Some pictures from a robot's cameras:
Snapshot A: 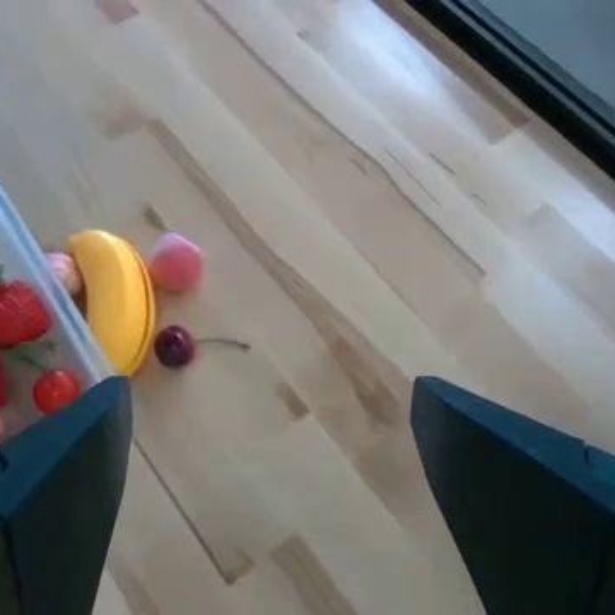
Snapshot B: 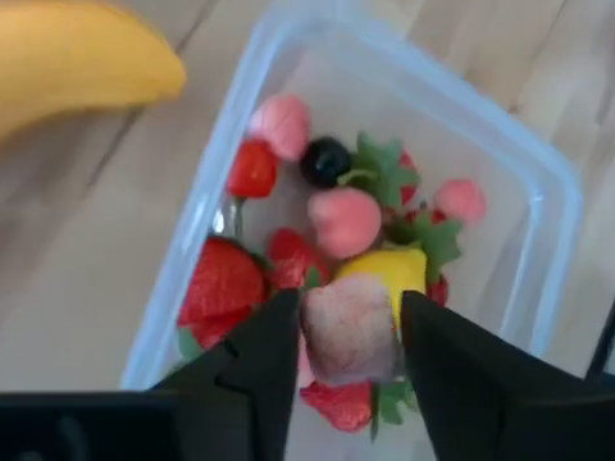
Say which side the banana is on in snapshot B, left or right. left
